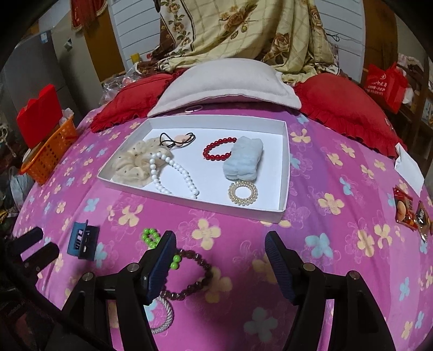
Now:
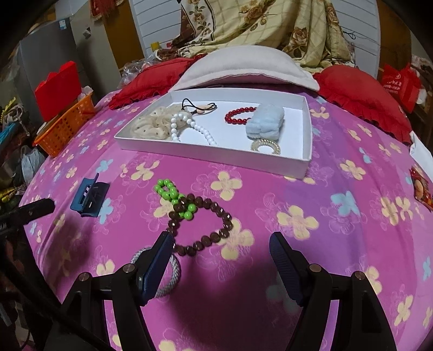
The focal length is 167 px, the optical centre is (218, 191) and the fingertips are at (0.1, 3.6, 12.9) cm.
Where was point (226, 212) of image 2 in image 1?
[207, 263]
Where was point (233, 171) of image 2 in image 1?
[212, 218]
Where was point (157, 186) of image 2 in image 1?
[143, 236]
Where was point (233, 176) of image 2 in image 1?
[212, 224]
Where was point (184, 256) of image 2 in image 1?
[175, 301]
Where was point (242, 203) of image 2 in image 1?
[220, 253]
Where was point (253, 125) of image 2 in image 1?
[230, 167]
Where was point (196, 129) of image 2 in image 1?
[175, 168]
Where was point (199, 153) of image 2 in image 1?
[179, 201]
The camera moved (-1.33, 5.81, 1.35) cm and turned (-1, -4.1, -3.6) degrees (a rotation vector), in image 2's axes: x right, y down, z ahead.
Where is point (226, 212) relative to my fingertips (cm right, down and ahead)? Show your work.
Match in image 1: (207, 263)
Lens distortion: too large to triangulate
Depth ~ 16.9 cm
Right of the camera = (x - centre x) * depth / focal length = (226 - 218) * 16.9 / 167 = 0.8 cm
Down from the camera = (y - centre y) * depth / focal length = (212 - 191) * 16.9 / 167 = 2.1 cm
From the fingertips = (right, down, depth) - fingertips = (0.8, 2.1, 16.9) - (0.1, 3.6, 12.9) = (0.7, -1.5, 4.0) cm
Is that point where the fingertips would close? no
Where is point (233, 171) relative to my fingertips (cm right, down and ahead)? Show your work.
Match in image 1: (212, 218)
Lens distortion: small
With the camera's turn undone = (212, 218) rotated by (1, 4.1, 3.6) degrees = (222, 215)
Parallax in y = 215 - 171 = 44 px
Pixels from centre = 215 - 191 = 24 px
Depth = (focal length * move down - pixels from centre * move ahead) / parallax = (167 * 5.81 - 24 * 1.35) / 44 = (970.27 - 32.4) / 44 = 937.87 / 44 = 21.3 cm
Right of the camera = (x - centre x) * depth / focal length = (233 - 218) * 21.3 / 167 = 1.9 cm
Down from the camera = (y - centre y) * depth / focal length = (171 - 191) * 21.3 / 167 = -2.6 cm
From the fingertips = (right, down, depth) - fingertips = (1.9, -2.6, 21.3) - (0.1, 3.6, 12.9) = (1.8, -6.2, 8.4) cm
Is that point where the fingertips would close? no
